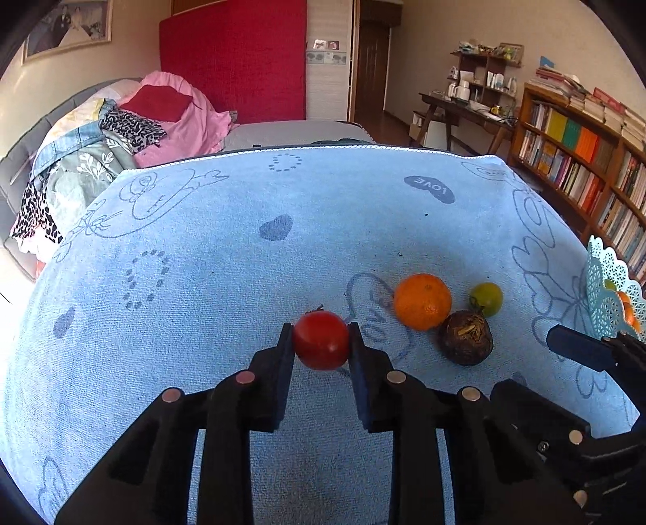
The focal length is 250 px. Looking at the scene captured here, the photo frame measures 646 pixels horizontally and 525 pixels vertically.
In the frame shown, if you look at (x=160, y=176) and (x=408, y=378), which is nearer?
(x=408, y=378)

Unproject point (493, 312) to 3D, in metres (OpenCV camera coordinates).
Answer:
(0.130, 0.035, 0.152)

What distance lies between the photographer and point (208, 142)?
51.48 inches

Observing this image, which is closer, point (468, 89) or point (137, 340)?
point (137, 340)

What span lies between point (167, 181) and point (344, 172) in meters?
0.255

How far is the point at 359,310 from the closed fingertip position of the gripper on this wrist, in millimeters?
48

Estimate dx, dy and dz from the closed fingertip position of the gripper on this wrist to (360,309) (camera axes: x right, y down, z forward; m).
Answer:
(0.028, -0.005, 0.039)

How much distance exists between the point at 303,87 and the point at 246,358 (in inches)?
115.95

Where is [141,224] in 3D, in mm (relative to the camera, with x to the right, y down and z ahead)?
(-202, -48, 224)

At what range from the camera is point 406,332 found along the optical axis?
157 mm

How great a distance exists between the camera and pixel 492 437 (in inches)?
1.76

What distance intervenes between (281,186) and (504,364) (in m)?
0.287

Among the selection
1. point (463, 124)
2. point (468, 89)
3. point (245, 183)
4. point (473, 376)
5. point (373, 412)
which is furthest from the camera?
point (463, 124)

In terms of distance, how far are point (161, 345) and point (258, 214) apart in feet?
0.506

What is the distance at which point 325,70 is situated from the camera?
235.4cm

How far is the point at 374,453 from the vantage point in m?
0.103

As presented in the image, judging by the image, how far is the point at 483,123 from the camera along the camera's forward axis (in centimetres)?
117.7

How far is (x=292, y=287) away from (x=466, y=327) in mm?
123

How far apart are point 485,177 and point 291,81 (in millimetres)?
2707

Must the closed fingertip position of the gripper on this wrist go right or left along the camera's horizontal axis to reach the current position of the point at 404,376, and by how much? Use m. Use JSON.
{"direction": "right", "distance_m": 0.030}

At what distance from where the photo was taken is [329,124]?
177.2cm

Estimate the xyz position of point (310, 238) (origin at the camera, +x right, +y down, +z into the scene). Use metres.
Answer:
(-0.009, -0.025, 0.218)

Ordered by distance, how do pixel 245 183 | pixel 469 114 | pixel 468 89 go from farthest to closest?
pixel 468 89, pixel 469 114, pixel 245 183

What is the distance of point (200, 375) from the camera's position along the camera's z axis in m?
0.128

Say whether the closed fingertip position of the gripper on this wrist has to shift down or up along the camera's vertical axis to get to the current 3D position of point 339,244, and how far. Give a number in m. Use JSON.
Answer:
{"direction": "up", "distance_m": 0.054}

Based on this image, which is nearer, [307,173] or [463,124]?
[307,173]

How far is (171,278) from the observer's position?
177 millimetres
